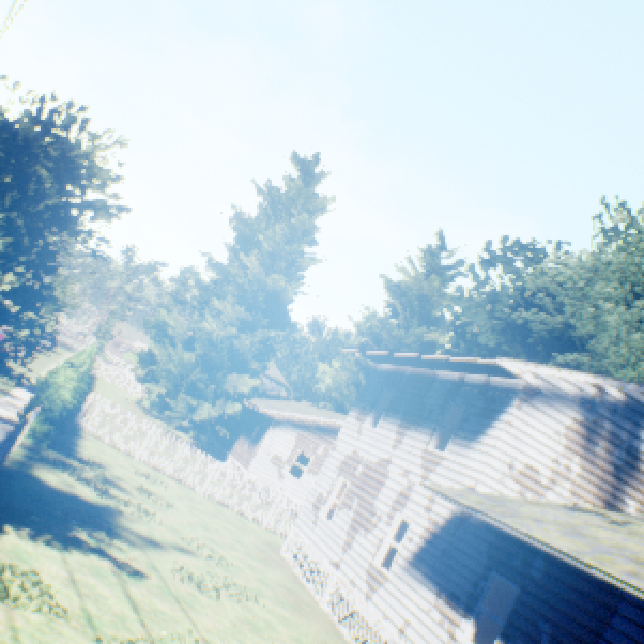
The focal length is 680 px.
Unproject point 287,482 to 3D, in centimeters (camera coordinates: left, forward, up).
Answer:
(211, 4001, -897)

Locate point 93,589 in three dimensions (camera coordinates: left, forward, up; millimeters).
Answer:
(4106, 12363, -4684)

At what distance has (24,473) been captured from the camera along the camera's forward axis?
17.0 meters

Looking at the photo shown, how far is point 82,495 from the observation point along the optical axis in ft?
59.9

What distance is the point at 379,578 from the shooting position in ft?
63.3

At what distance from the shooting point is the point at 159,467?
95.0 feet

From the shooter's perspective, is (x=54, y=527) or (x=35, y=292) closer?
(x=35, y=292)

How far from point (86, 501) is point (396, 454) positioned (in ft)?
30.9

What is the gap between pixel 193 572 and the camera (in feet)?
55.8

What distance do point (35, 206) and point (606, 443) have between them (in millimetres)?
15194

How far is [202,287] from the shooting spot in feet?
180

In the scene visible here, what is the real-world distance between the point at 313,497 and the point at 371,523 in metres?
5.24

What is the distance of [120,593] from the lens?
13.0 metres

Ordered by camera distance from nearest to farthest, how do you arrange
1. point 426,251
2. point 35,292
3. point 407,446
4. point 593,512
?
1. point 35,292
2. point 593,512
3. point 407,446
4. point 426,251

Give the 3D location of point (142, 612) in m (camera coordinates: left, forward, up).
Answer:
(3.29, 12.65, -5.18)

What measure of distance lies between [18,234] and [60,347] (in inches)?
2646

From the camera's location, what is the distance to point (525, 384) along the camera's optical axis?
1801cm

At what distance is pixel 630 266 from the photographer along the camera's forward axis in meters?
37.8

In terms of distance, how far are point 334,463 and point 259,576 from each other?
6126mm

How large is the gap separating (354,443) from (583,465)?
29.3 ft

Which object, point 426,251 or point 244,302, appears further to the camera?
point 426,251

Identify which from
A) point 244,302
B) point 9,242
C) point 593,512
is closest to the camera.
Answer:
point 9,242
